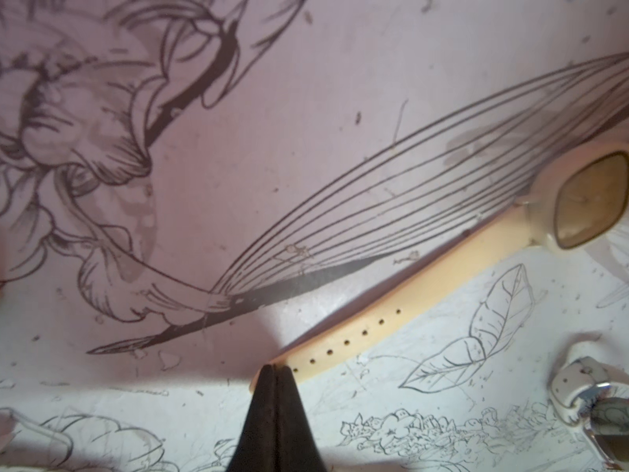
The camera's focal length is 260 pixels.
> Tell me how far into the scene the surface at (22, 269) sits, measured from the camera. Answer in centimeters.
6.0 cm
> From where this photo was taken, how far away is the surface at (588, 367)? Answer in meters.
0.137 m
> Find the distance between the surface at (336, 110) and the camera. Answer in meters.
0.073 m
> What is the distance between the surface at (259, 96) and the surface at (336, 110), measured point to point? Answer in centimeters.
2.1 cm
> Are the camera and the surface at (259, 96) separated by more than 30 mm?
Yes
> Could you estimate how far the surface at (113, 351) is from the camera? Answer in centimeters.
7.6 cm
